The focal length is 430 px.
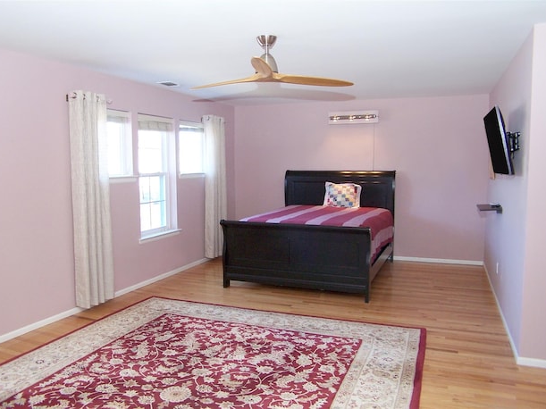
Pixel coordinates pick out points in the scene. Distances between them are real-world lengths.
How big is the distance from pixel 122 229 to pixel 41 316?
4.07 ft

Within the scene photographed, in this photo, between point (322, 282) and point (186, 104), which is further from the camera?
point (186, 104)

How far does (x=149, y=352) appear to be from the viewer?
129 inches

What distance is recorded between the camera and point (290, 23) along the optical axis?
2.83m

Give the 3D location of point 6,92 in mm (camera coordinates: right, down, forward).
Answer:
(-2123, -894, 3463)

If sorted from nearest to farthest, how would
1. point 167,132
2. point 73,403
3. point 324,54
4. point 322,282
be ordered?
point 73,403, point 324,54, point 322,282, point 167,132

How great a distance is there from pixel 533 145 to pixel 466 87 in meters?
2.59

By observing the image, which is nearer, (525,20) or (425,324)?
(525,20)

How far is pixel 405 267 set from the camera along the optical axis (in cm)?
596

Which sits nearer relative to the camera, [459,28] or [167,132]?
[459,28]

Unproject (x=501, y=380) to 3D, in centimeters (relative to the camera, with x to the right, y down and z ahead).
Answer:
(150, 116, 284)

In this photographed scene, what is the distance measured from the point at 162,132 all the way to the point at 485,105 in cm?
429

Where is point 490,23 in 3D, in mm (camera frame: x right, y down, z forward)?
(1428, -1190, 2852)

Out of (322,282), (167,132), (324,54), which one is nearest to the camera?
(324,54)

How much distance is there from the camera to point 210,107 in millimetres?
6392

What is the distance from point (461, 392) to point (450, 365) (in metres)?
0.37

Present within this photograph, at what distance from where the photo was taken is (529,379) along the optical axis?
286 centimetres

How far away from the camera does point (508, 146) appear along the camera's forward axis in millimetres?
3289

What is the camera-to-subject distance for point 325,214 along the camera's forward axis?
210 inches

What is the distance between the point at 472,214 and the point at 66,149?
512 cm

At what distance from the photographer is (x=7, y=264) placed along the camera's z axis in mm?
3512

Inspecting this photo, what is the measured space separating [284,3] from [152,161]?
3336 millimetres

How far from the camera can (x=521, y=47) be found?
3.38 m
